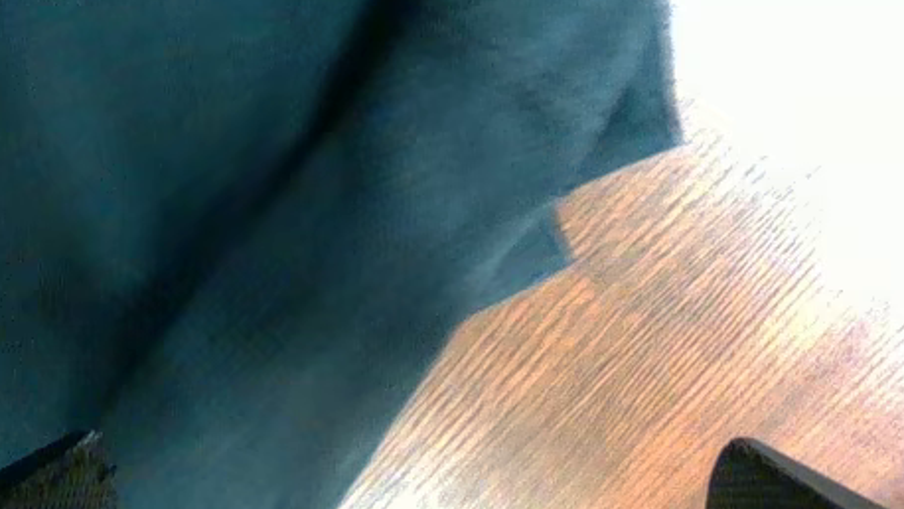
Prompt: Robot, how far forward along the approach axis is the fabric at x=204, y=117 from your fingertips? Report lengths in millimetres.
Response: ~55 millimetres

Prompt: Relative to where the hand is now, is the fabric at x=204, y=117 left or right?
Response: left

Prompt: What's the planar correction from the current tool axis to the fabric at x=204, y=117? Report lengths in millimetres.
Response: 42 millimetres left / 39 millimetres up

